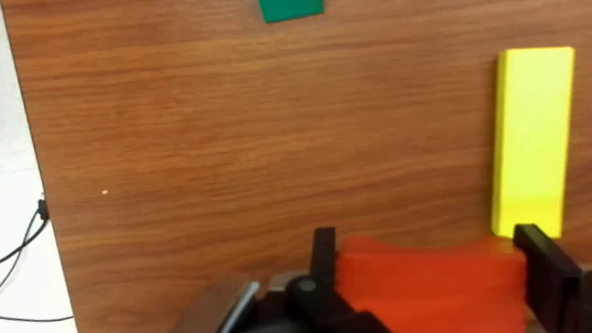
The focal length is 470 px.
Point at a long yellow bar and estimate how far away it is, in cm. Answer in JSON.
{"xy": [533, 138], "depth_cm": 22.2}
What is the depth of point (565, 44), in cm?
23.1
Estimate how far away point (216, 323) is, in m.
0.10
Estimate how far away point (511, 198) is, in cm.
22.8
